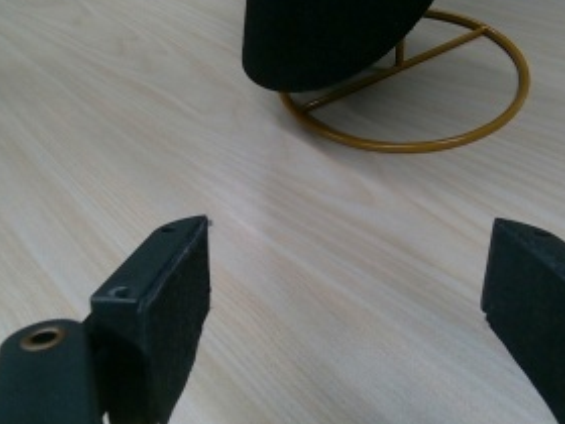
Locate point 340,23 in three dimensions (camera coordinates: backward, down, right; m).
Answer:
(-0.163, -0.071, 0.022)

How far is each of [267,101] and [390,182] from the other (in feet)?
0.336

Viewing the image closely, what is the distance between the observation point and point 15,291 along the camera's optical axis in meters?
0.211

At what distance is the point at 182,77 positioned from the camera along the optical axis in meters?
0.311

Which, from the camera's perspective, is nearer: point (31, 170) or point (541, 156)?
point (541, 156)

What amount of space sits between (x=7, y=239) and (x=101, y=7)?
10.34 inches

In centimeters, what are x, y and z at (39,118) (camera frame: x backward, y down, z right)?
(-30.1, -6.3, -16.2)

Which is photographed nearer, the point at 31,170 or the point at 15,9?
the point at 31,170

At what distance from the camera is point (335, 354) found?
0.170m

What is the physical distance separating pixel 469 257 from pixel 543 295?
116mm

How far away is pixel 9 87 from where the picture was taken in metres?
0.331

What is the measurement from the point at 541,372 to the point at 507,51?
262mm

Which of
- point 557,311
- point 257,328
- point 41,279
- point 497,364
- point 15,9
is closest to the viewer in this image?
point 557,311

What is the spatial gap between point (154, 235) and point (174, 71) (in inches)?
10.05

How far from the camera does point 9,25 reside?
0.401 m

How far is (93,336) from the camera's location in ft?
0.222

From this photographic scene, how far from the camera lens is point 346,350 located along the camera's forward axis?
0.171 m

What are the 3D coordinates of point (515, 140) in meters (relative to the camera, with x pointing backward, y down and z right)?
(-0.231, -0.039, 0.127)

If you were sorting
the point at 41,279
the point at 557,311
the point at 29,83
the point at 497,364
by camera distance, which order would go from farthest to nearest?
the point at 29,83
the point at 41,279
the point at 497,364
the point at 557,311

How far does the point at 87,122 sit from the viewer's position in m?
0.291

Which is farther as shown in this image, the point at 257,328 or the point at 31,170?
the point at 31,170

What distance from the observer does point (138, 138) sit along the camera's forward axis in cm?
27.3

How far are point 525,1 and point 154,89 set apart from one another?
11.14 inches
